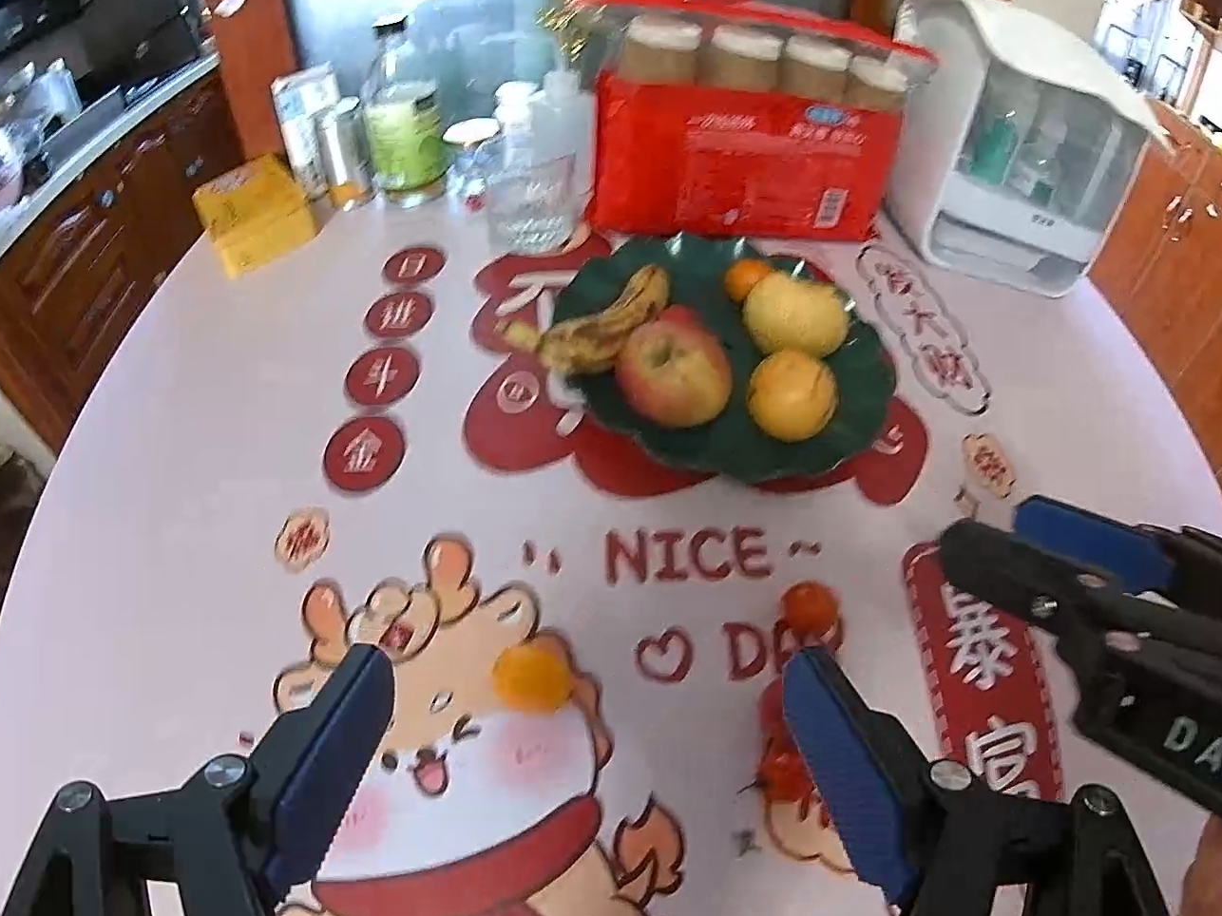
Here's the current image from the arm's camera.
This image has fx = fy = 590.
How far off is the small orange at (x=745, y=274) from the small smooth red tomato at (x=809, y=603)? Answer in inches. Leave out the unit.
9.8

Depth estimate for the reddish apple at (x=671, y=368), please. Answer in inches. Leave out the unit.
12.3

Jaw opening for the reddish apple at (x=671, y=368)? Answer in inches. Leave out the unit.
2.5

